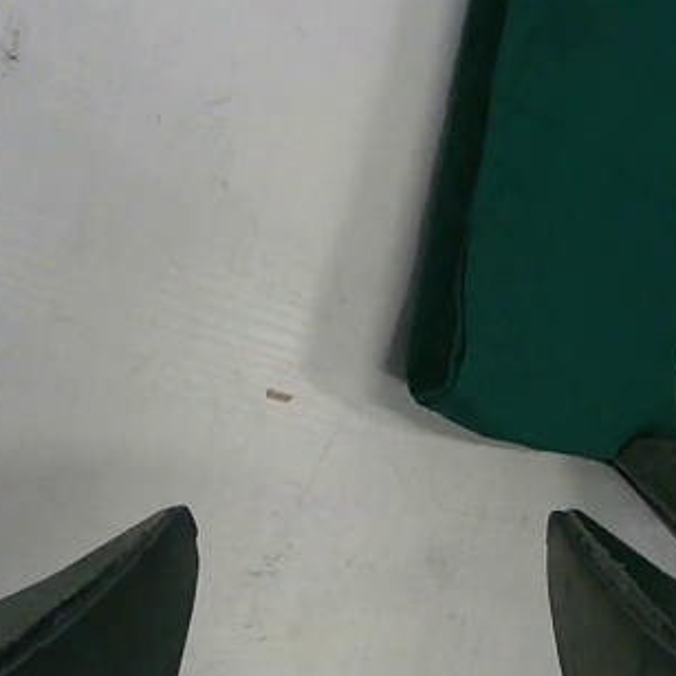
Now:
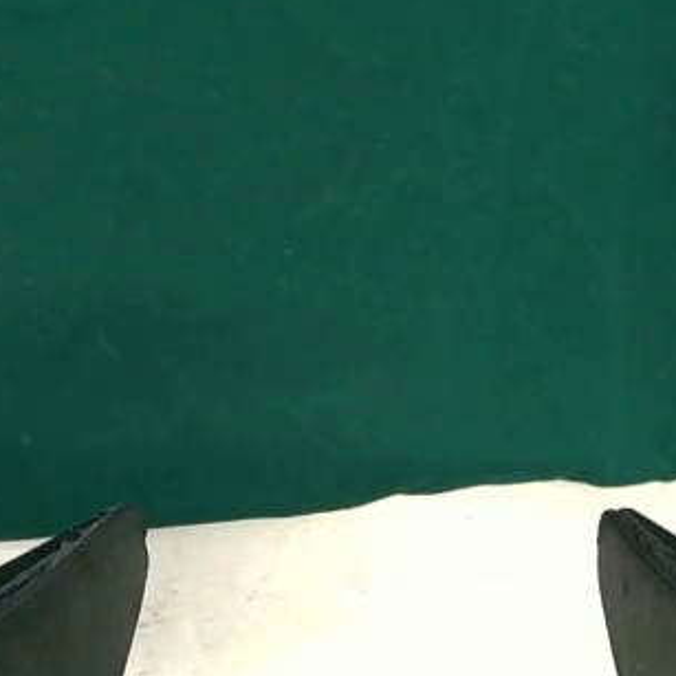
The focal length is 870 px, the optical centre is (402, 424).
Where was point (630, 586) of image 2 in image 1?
on the gripper
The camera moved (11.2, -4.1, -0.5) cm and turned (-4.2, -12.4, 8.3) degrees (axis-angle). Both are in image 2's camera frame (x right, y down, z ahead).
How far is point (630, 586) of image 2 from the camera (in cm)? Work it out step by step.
Same point in image 1: it moves with the camera, so can't triangulate
Depth ≈ 12.9 cm
